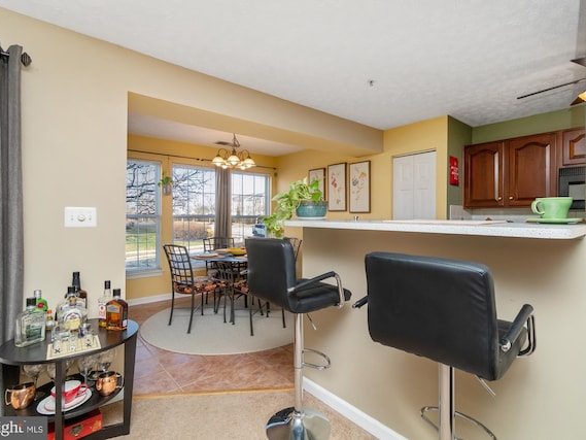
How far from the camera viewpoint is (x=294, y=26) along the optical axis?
187 centimetres

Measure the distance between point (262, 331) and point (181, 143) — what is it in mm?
3358

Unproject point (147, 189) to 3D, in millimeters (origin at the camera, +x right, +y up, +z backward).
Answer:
(-2313, 497, -4943)

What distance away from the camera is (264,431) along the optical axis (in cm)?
184

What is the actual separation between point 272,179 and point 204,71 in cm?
382

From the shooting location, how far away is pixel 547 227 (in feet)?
3.20

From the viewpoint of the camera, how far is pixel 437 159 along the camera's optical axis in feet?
11.5

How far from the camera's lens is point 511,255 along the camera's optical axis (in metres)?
1.25

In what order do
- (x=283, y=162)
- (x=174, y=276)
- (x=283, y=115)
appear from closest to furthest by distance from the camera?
(x=283, y=115) → (x=174, y=276) → (x=283, y=162)

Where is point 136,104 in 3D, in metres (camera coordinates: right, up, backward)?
(-1.22, 0.90, -2.42)

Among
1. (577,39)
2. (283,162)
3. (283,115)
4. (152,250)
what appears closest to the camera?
(577,39)

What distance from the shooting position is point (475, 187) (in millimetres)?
3680

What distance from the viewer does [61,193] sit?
193 centimetres

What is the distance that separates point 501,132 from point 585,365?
3.44 meters

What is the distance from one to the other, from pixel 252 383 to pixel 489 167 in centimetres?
352

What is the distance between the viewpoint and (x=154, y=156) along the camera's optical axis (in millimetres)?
4854

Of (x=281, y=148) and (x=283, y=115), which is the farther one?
(x=281, y=148)

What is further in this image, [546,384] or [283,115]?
[283,115]

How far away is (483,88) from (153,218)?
4725mm

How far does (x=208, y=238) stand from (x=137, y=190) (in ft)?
4.40

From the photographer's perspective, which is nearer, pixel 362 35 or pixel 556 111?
pixel 362 35

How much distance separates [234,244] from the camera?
5639 mm

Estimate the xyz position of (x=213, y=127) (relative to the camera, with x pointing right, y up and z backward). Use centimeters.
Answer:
(-77, 91, -301)
